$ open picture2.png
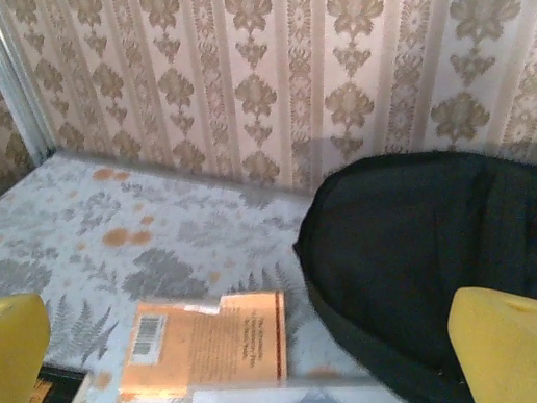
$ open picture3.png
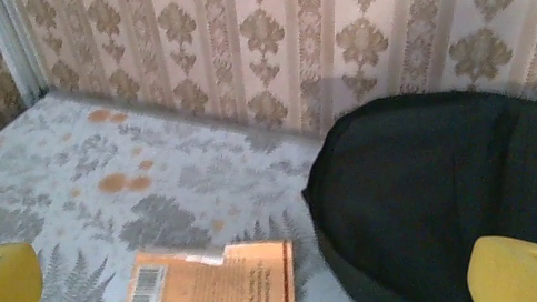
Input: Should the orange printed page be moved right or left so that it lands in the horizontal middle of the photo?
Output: right
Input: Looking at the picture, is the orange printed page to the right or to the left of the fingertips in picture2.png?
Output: left
